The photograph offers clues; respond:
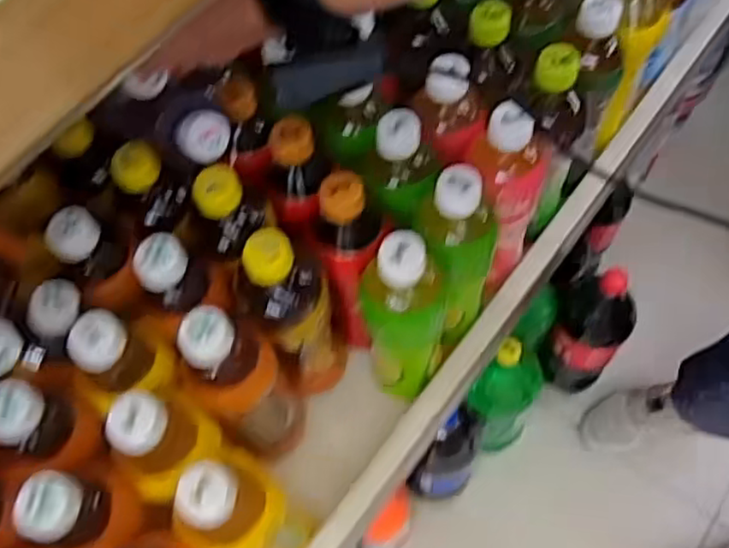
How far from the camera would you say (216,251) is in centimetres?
50.0

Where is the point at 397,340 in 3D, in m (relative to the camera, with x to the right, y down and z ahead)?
(0.025, 0.050, 0.513)

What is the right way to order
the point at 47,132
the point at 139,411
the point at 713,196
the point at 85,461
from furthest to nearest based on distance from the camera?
the point at 713,196, the point at 85,461, the point at 139,411, the point at 47,132

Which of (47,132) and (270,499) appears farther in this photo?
(270,499)

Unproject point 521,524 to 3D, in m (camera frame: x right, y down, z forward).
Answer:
(0.248, 0.395, 1.069)

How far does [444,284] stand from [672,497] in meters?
0.748

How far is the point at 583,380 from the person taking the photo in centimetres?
107.3

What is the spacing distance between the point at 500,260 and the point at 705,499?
2.215 feet

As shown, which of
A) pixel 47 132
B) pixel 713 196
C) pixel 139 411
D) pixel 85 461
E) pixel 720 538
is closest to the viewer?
pixel 47 132

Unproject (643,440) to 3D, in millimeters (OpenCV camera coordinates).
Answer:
(419, 250, 1016)

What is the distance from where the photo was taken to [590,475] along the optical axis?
1.046 meters

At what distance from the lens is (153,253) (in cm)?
44.6

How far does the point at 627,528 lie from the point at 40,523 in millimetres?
931

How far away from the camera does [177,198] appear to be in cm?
52.7

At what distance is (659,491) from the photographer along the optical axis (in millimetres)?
1028

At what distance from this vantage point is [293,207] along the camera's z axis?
0.519 metres

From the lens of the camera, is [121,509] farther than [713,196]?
No

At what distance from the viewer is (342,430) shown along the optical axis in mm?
624

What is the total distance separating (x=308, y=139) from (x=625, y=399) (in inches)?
30.76

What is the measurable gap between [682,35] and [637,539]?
2.414 feet

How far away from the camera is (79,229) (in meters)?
0.464

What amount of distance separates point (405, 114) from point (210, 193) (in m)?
0.150
